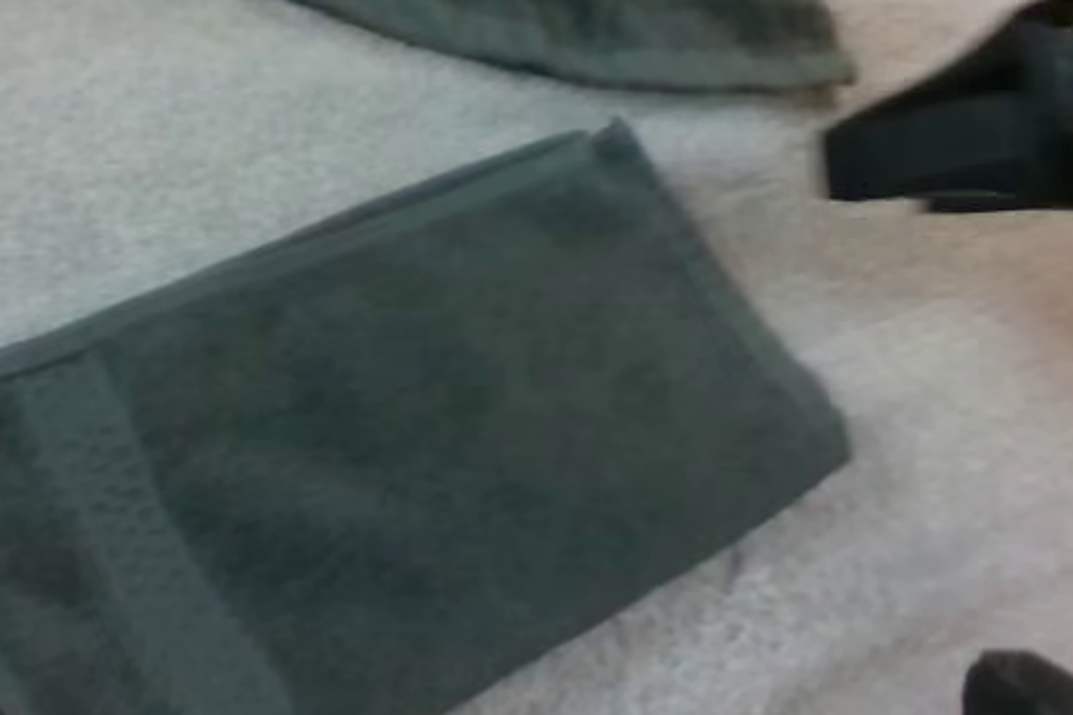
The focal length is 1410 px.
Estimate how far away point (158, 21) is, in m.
0.436
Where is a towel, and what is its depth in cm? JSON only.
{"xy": [230, 528], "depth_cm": 37.7}
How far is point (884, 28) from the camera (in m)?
0.576
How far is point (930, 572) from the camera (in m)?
0.470
